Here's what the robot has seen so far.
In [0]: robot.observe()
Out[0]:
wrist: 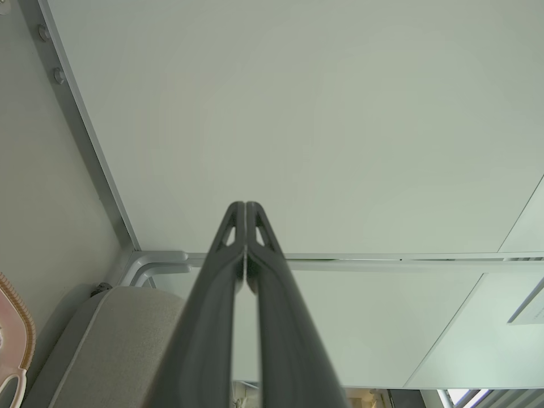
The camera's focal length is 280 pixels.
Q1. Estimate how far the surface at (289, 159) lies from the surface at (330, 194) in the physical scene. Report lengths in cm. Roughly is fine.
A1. About 15cm

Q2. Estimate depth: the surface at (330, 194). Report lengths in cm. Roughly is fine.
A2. About 74cm

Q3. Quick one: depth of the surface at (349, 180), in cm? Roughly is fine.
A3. About 71cm

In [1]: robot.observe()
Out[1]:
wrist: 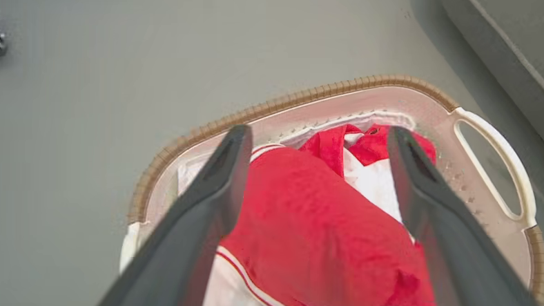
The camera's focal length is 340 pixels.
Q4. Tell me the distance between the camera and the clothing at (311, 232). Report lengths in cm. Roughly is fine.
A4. About 23cm

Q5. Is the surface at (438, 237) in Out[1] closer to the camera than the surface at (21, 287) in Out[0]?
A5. Yes

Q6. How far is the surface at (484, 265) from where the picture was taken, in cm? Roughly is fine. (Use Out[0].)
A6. About 86cm

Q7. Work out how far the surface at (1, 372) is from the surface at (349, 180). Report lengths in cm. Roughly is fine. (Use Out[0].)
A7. About 76cm

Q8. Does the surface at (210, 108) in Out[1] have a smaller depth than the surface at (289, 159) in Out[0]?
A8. Yes

